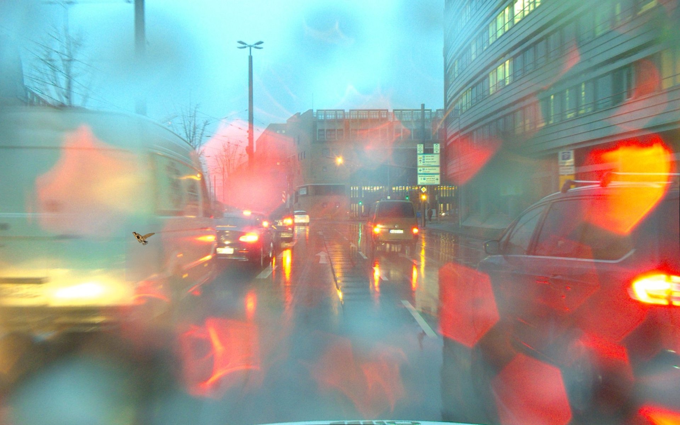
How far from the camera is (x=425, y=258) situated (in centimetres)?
5621

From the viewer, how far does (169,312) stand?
238 inches

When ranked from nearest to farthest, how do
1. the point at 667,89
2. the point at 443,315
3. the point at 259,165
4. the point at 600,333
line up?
the point at 600,333 → the point at 667,89 → the point at 259,165 → the point at 443,315

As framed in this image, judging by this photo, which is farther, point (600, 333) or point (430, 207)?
point (430, 207)

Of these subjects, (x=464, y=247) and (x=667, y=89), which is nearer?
(x=667, y=89)

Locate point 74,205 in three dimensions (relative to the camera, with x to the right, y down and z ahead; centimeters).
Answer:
(-276, -3, 582)

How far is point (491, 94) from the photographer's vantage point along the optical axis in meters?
31.3

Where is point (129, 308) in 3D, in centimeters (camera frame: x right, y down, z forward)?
(-223, 97, 588)

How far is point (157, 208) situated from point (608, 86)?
21.1m

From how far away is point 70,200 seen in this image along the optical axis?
5.86 meters

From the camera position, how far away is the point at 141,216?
234 inches

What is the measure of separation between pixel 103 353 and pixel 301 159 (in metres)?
24.0

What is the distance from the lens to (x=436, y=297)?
55944mm

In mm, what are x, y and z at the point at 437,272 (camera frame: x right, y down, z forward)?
(9009, 5916, 56024)

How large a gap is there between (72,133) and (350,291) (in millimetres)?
16252

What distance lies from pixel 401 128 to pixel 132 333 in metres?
51.6

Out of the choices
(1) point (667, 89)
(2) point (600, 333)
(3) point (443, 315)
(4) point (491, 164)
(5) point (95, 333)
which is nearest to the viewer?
(2) point (600, 333)

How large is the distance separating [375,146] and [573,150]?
111ft

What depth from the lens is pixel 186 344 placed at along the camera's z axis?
6006 millimetres

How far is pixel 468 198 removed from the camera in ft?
105

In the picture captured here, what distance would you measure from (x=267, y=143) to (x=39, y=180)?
23566 mm

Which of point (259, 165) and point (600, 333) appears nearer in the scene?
point (600, 333)

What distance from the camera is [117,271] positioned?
5900mm
